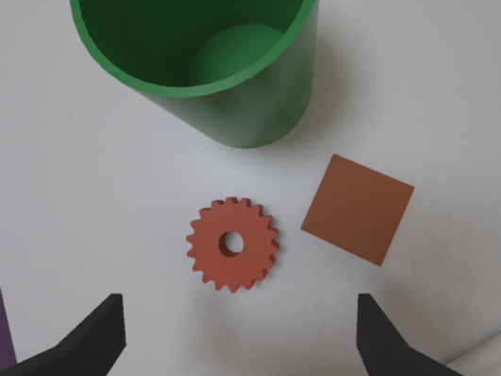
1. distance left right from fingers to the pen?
10.6 centimetres to the right.
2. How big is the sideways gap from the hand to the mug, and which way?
2.4 centimetres to the left.
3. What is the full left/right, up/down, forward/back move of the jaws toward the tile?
5.9 centimetres to the right, 2.6 centimetres up, 5.6 centimetres forward.
